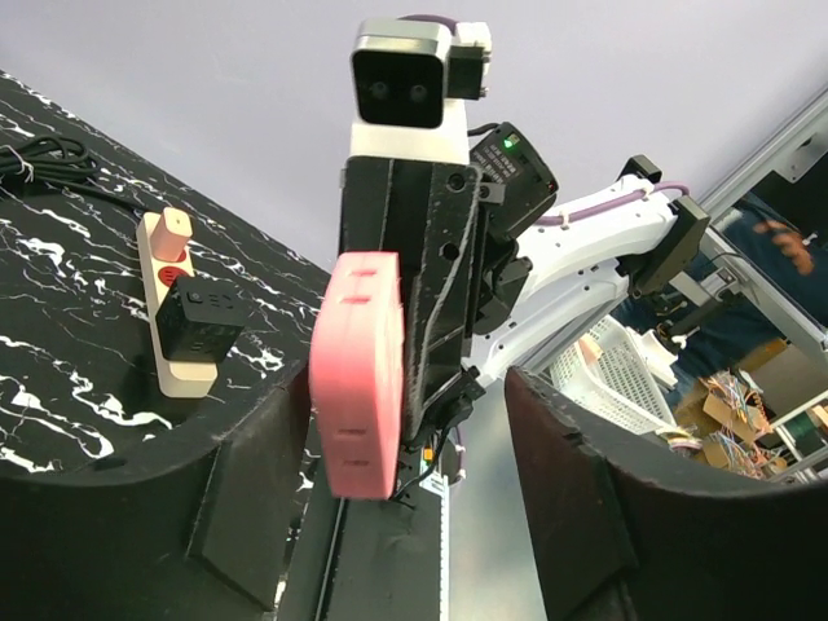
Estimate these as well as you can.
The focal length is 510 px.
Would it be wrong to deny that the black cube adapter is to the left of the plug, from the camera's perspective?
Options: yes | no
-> yes
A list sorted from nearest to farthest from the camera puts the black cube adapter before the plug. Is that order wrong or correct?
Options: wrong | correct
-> wrong
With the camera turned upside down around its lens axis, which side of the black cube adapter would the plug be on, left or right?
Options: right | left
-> left
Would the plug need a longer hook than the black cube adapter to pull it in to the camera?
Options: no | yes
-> no
